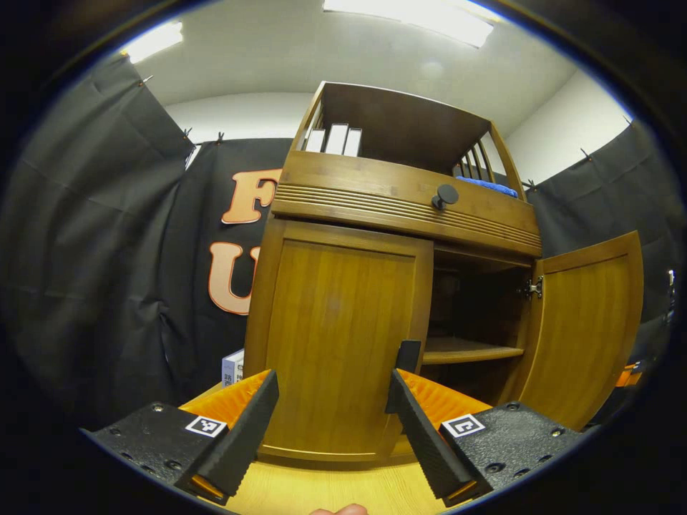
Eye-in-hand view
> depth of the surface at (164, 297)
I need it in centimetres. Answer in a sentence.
The depth of the surface at (164, 297) is 73.1 centimetres.
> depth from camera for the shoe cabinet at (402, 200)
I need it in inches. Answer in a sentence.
Seen from the camera, the shoe cabinet at (402, 200) lies at a depth of 14.5 inches.
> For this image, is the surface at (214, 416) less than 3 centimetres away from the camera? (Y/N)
N.
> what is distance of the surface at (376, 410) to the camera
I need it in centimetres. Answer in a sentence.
The distance between the lens and the surface at (376, 410) is 29.1 centimetres.
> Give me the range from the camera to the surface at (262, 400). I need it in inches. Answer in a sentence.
The camera is separated from the surface at (262, 400) by 4.1 inches.
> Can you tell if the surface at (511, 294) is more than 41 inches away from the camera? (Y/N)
N.
